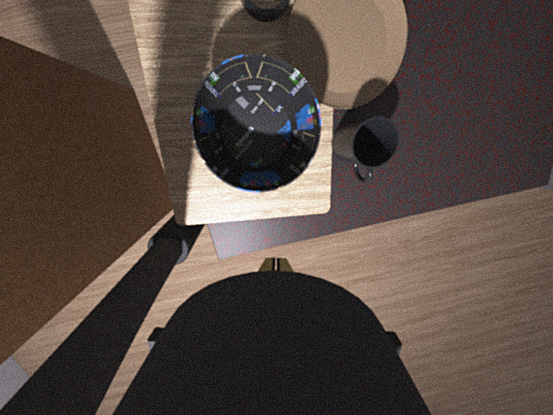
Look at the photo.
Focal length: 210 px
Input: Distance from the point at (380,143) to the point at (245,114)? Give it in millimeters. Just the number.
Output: 275
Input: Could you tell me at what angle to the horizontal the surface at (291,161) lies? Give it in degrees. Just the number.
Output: 76
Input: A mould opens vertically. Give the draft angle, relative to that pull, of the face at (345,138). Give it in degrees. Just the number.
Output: 0
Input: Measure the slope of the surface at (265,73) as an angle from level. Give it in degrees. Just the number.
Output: 79
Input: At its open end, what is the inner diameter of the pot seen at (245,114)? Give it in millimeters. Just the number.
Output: 191
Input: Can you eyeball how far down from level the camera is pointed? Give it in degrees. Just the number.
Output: 71
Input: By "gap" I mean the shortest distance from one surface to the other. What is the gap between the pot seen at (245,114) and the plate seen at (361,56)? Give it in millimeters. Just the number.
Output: 38
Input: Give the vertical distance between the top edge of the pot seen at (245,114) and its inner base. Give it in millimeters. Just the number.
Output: 122
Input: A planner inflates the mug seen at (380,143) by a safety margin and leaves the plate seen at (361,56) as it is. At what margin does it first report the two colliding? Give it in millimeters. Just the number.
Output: 23
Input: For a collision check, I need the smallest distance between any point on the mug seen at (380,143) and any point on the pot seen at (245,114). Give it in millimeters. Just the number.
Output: 66
